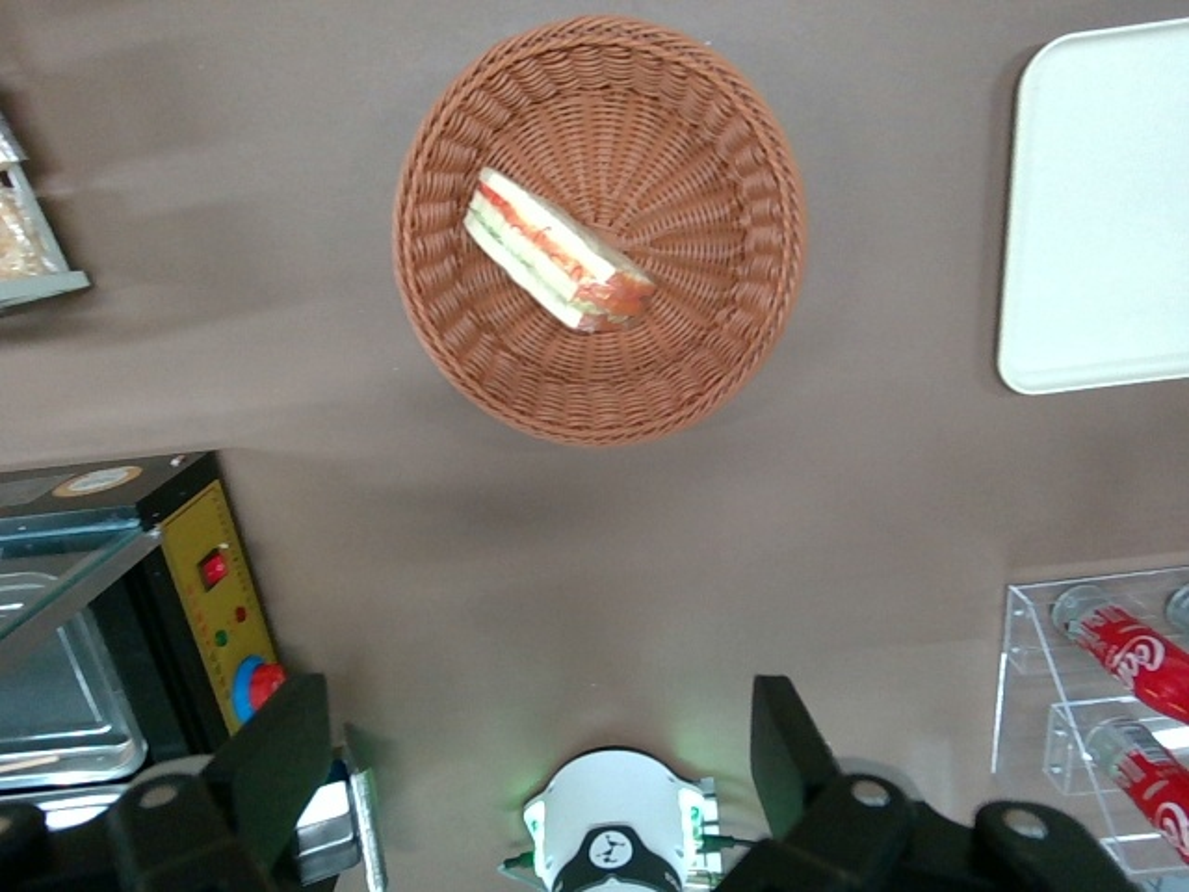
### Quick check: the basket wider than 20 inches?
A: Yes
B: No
B

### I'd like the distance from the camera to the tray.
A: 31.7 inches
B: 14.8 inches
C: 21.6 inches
C

